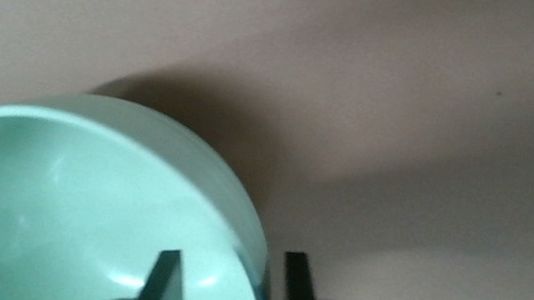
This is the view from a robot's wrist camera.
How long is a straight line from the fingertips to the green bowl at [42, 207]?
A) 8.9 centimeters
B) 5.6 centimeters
A)
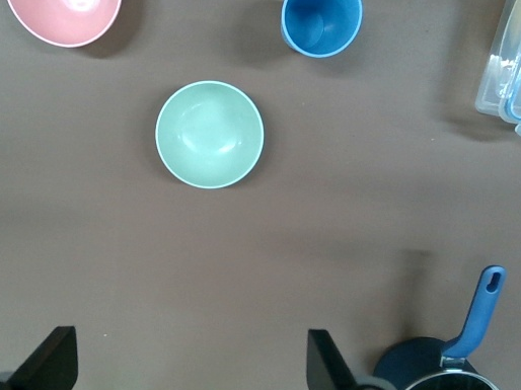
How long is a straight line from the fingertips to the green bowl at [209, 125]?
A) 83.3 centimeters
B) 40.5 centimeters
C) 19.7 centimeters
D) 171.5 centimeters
B)
